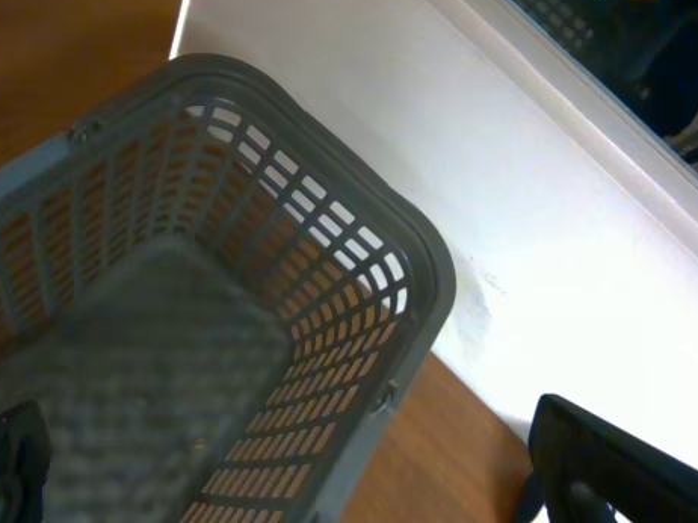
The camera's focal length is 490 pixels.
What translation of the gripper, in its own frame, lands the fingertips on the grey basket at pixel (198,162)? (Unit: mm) 99 millimetres left, 68 millimetres down, 426 millimetres forward
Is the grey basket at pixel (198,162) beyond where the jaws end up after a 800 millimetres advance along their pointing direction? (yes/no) no
